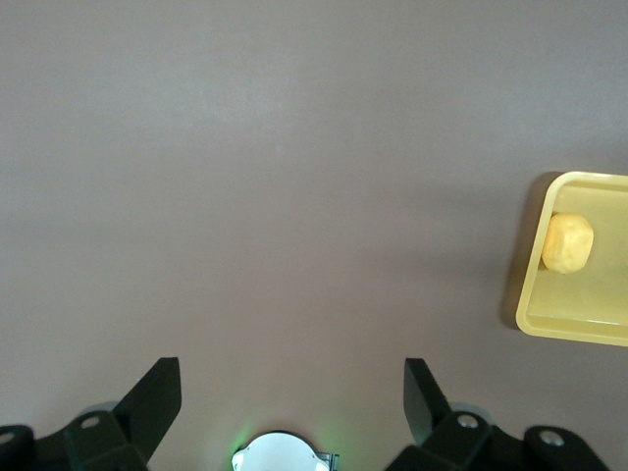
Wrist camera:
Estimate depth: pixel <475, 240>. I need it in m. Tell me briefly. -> Pixel <475, 240> lies at roughly 0.597 metres from the camera.
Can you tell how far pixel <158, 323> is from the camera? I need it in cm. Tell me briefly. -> From where the picture was taken, pixel <158, 323> is about 68.7 centimetres away.
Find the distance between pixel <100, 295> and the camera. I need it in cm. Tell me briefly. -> From the lens, pixel <100, 295> is about 68.5 centimetres away.
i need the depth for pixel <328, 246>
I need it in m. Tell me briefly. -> From the viewpoint of this photo, pixel <328, 246> is 0.623 metres away.
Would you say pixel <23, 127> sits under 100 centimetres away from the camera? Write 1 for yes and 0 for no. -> 1
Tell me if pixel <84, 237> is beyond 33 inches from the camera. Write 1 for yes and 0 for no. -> 0
